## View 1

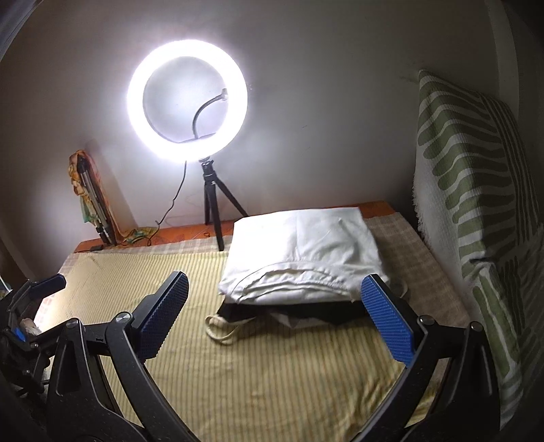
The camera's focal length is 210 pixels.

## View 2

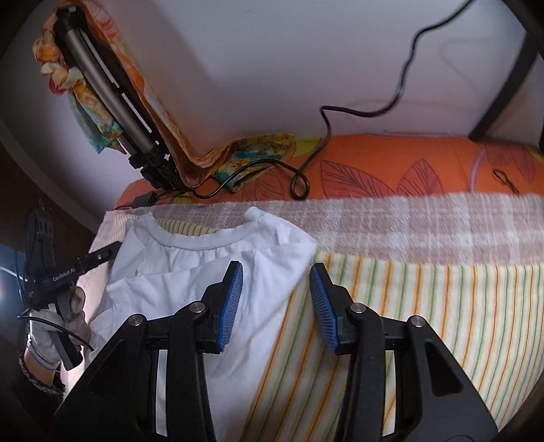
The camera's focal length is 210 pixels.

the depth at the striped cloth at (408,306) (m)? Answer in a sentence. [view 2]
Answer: The distance between the camera and the striped cloth at (408,306) comes out to 0.083 metres.
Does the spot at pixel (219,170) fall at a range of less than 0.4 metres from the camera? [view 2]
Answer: yes
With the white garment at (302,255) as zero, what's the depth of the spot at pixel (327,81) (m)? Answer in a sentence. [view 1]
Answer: The depth of the spot at pixel (327,81) exceeds that of the white garment at (302,255) by 0.063 metres.
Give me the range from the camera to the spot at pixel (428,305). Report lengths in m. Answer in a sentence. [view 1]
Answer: The photo places the spot at pixel (428,305) at a depth of 0.277 metres.
